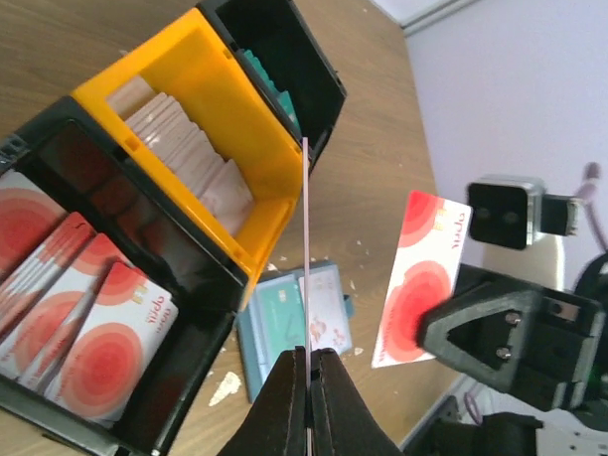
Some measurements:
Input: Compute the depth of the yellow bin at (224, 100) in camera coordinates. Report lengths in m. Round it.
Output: 0.30 metres
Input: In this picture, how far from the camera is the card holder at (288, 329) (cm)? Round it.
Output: 37 centimetres
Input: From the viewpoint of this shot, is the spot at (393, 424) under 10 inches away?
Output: no
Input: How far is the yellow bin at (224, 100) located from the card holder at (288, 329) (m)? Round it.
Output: 0.21 metres
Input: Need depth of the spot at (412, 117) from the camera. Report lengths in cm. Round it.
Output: 77 centimetres
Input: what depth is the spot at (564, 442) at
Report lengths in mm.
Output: 449 millimetres
